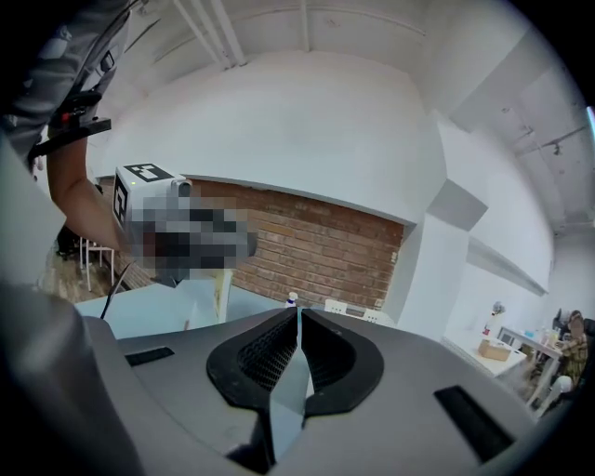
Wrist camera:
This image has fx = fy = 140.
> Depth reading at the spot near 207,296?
about 0.644 meters
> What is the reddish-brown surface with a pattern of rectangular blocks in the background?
A brick wall.
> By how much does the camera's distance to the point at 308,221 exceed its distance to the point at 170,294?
about 0.324 meters
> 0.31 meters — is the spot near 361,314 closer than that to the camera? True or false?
false
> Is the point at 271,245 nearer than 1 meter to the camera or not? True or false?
true
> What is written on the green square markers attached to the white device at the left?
The markers are black and white, not green, and show patterns rather than writing.
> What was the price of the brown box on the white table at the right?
The photo cannot show its price.
